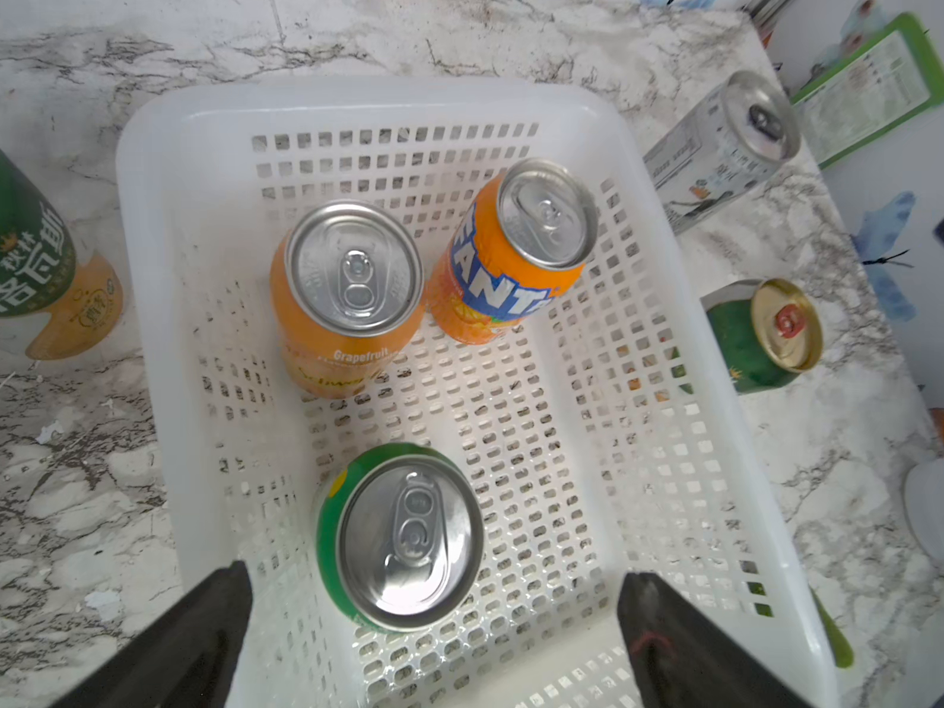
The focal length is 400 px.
[request] Reading the photo as a north-up map, which of the bright green can at (x=398, y=520) or the dark green can at (x=762, y=315) would you reach first when walking in from its southern edge?
[reply] The bright green can
[request] Suppose this picture is shown in a mirrored, selfie-style preview. Does the orange can at (x=346, y=273) appear on the right or left side of the dark green can at (x=762, y=315)?
[reply] Right
[request] If a plate must go to the right of both the dark green can at (x=762, y=315) and the bright green can at (x=398, y=520) in the image, which one must it go beside, the dark green can at (x=762, y=315) or the bright green can at (x=398, y=520)?
[reply] The dark green can
